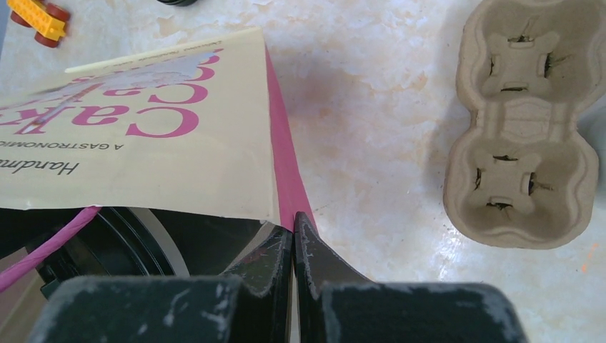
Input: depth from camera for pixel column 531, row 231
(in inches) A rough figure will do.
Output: It's roughly 10in from the lens.
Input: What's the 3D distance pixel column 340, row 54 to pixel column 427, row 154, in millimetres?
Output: I'd say 154mm.
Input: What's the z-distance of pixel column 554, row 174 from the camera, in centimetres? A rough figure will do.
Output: Maybe 26cm.
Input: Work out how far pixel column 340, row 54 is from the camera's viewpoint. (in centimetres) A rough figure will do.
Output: Approximately 36cm.
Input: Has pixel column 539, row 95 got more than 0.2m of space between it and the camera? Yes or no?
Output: Yes
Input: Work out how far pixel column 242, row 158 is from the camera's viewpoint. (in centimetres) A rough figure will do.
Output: Maybe 13cm.
